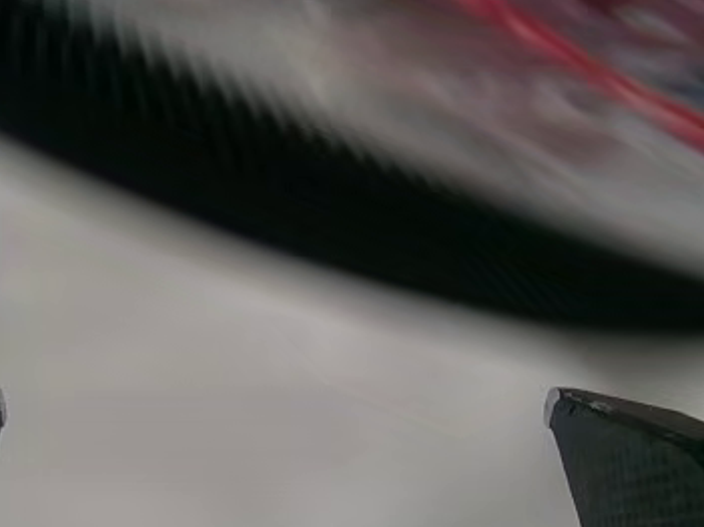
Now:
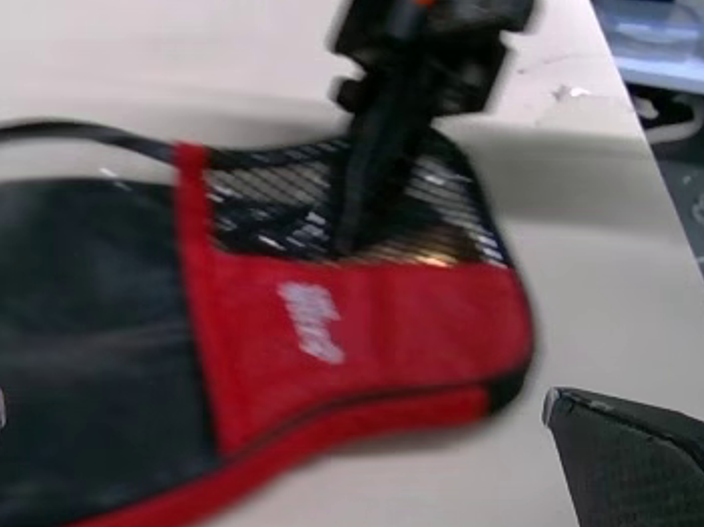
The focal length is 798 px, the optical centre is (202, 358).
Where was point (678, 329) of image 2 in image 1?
out of view
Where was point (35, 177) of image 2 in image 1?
out of view
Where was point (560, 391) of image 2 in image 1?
on the gripper
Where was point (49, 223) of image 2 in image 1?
out of view
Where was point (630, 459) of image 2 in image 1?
on the gripper
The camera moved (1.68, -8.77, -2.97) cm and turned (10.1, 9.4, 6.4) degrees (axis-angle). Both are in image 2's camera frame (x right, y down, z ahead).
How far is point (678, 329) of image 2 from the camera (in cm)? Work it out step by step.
In image 1: out of view, so can't triangulate
Depth ≈ 30.5 cm
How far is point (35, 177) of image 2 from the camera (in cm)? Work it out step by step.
In image 1: out of view, so can't triangulate
Depth ≈ 33.9 cm
